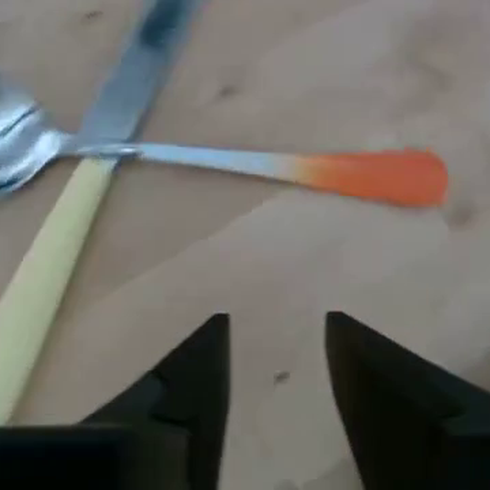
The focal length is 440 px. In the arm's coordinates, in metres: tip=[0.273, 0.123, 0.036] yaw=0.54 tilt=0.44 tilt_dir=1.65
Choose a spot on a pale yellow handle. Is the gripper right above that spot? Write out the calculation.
Pale yellow handle: at (27, 300)
Spot straight below the gripper: (234, 308)
Gap right in the image: about -0.070 m
Gap up in the image: about 0.004 m
Image right, in the arm's axes = (cos(yaw), sin(yaw)) = (cos(0.54), sin(0.54)) = (0.858, 0.514)
Image up, in the arm's axes = (-sin(yaw), cos(yaw)) = (-0.514, 0.858)
Move = gap right * image right + gap up * image up = -0.070 * (0.858, 0.514) + 0.004 * (-0.514, 0.858) = (-0.062, -0.033) m
New position = tip + move = (0.273, 0.123) + (-0.062, -0.033) = (0.211, 0.090) m
Distance to move = sqrt((-0.062)^2 + (-0.033)^2) = 0.070 m
Lined up (within 0.02 m)? 0.070 >= 0.02, so no
